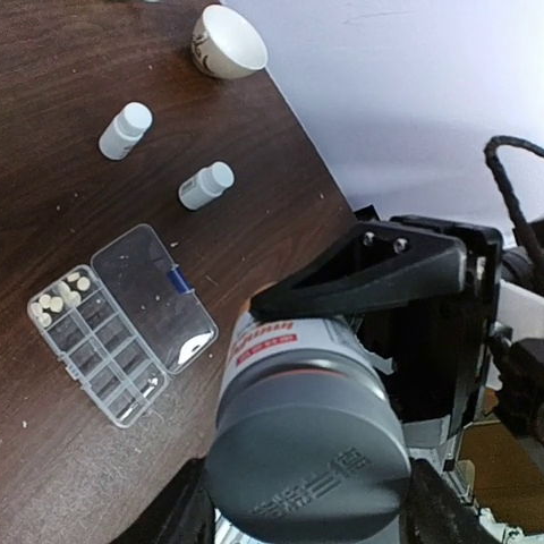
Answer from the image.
Does the lid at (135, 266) fall inside the right half of the frame? Answer: No
If a hand at the photo's centre retreats from the lid, does it go left or right? Answer: Right
Zoomed in at the top of this image and scrolling down, which of the lid or the bottle at (132, 121) comes into view first? Answer: The bottle
To come at the bottle at (132, 121) from its side facing away from the gripper, should you approach it from its right or left, in the camera's view? Answer: Left
